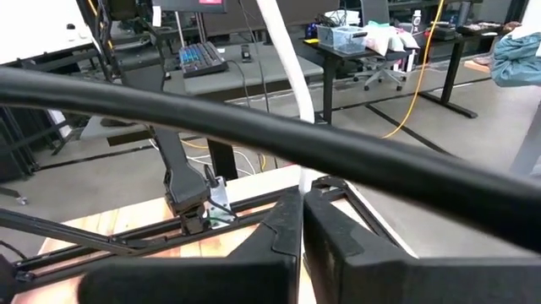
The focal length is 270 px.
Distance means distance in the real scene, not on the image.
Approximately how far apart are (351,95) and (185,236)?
121.49 inches

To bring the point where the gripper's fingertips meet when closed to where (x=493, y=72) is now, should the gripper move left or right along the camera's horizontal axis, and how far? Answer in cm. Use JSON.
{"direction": "right", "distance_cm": 108.2}

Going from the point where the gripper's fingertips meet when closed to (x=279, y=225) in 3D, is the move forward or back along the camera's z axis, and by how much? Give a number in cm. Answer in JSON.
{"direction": "back", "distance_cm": 3.7}

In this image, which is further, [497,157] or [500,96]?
[500,96]

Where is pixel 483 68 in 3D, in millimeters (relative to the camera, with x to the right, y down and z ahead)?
(1131, -455, 1468)

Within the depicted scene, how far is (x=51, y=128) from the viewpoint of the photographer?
8.089ft

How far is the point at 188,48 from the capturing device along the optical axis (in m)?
1.221

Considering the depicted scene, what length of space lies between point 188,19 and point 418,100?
2.760 metres

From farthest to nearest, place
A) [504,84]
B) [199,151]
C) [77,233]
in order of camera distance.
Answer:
[199,151], [504,84], [77,233]

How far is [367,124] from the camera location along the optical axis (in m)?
2.670

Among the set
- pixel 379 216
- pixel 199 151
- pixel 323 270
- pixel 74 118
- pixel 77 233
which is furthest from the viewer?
pixel 74 118

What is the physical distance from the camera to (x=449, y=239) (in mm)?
1553

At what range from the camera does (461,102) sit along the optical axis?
2898 millimetres

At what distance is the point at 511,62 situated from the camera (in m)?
1.313

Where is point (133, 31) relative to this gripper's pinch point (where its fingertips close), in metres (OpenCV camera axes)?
(-0.225, -0.200, 0.298)

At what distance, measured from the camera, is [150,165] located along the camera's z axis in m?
2.283

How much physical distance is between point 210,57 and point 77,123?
2574 millimetres

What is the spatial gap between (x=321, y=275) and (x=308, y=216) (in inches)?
0.70

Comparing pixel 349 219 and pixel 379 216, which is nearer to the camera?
pixel 349 219

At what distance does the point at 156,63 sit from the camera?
43.8cm

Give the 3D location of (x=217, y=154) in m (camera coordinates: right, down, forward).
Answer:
(-0.201, 0.009, 0.946)

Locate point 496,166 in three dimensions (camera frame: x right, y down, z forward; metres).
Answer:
(1.594, 0.104, 1.950)

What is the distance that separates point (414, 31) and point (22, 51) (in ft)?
10.446

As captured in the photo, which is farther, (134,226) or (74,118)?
(74,118)

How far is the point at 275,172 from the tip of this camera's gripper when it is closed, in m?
0.681

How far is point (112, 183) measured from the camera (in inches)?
83.11

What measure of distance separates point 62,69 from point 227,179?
2687 mm
